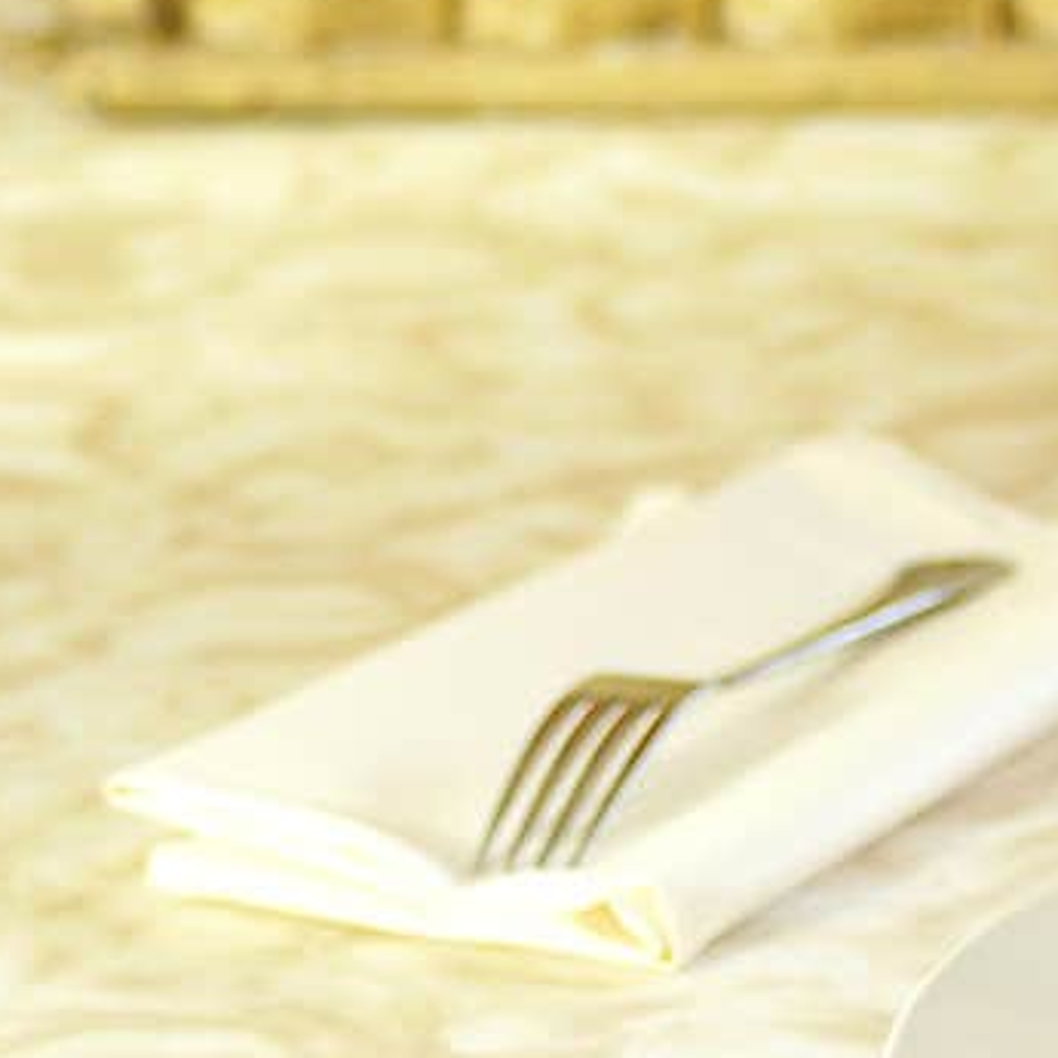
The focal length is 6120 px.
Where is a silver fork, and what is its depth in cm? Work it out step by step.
Position in the image: (645, 706)
Edge pixels: (473, 854), (1001, 559)
Apparent size = sqrt((1001 - 473)^2 + (854 - 559)^2) = 605 px
Real size ≈ 10.6 cm
Distance from the camera = focal length * real size / apparent size = 6120 * 10.6 / 605 = 107.2 cm
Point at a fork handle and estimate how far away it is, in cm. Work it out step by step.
Position in the image: (878, 614)
Edge pixels: (709, 688), (1004, 559)
Apparent size = sqrt((1004 - 709)^2 + (688 - 559)^2) = 322 px
Real size ≈ 6.0 cm
Distance from the camera = focal length * real size / apparent size = 6120 * 6.0 / 322 = 114.0 cm
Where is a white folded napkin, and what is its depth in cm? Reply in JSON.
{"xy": [725, 762], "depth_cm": 109.1}
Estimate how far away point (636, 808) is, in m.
1.07
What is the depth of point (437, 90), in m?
1.52
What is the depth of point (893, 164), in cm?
149.7
